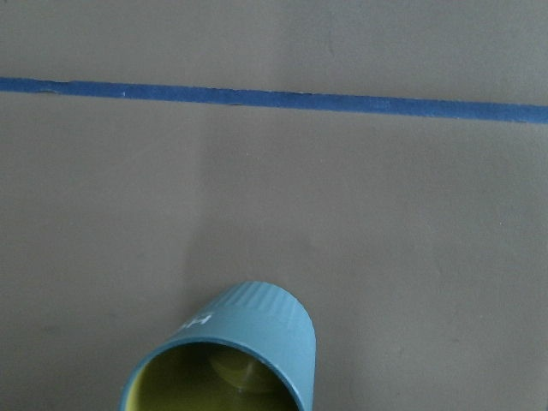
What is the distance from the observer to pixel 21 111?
27.6 centimetres

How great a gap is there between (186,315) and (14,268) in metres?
0.13

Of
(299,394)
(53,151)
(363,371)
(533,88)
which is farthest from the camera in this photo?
(53,151)

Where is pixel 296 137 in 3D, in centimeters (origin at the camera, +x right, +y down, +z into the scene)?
(1.4, -4.2, 25.0)

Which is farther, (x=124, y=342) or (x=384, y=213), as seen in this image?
(x=124, y=342)

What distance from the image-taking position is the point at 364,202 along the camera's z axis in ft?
0.81

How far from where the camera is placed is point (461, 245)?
23.9 cm

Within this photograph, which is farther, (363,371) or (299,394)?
(363,371)

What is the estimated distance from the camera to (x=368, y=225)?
0.25 metres

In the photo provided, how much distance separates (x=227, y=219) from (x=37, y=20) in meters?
0.19

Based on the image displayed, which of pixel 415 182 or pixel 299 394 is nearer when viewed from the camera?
pixel 299 394

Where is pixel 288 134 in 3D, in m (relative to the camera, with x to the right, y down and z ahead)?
(0.009, -0.044, 0.250)

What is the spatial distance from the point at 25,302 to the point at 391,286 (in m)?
0.26

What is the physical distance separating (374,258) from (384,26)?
0.14m

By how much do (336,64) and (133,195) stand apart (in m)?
0.16

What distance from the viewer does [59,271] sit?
280 millimetres

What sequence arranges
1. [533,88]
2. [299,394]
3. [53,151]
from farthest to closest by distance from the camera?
1. [53,151]
2. [533,88]
3. [299,394]

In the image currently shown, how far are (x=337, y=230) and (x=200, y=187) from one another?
0.306 feet

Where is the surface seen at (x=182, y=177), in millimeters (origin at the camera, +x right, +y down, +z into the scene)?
(-61, -18, 262)

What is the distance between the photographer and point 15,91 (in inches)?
10.87

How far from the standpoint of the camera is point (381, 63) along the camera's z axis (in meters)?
0.24

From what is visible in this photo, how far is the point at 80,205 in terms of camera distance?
274mm

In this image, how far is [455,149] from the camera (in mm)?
236
